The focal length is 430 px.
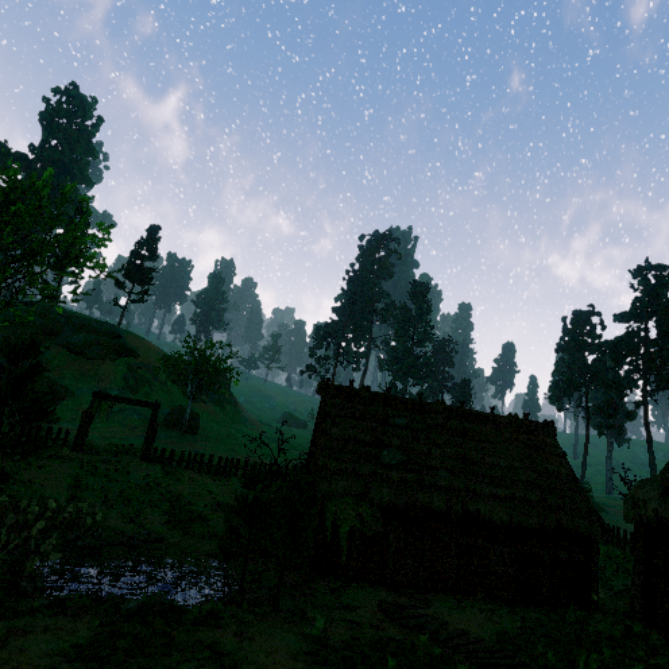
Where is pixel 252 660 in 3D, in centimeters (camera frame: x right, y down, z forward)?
(-153, 618, 815)

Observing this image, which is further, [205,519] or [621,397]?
[621,397]

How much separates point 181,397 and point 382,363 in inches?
1355

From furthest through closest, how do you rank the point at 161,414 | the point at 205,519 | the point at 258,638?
the point at 161,414 → the point at 205,519 → the point at 258,638

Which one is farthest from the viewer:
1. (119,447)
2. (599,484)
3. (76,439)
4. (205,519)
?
(599,484)

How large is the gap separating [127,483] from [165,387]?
36049 millimetres

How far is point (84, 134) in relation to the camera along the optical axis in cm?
7904

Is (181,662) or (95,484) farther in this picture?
(95,484)

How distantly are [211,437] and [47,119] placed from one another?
64545 millimetres

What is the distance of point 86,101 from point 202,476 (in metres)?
79.7

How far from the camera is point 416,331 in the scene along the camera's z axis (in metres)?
79.0

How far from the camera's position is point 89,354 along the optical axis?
53600 millimetres

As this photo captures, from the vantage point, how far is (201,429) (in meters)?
50.5

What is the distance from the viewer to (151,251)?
6559 cm

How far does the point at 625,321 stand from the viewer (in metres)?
63.5

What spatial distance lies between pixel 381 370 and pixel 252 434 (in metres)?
27.9

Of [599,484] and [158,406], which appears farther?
[599,484]

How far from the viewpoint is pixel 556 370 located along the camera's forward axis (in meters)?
67.9

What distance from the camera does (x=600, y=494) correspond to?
237 ft

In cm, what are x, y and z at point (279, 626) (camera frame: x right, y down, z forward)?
(-133, 718, 1054)

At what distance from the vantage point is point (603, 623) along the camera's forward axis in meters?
13.2

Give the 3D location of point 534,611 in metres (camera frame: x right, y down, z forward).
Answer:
(6.64, 9.21, 13.82)

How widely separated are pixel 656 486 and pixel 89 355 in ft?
185
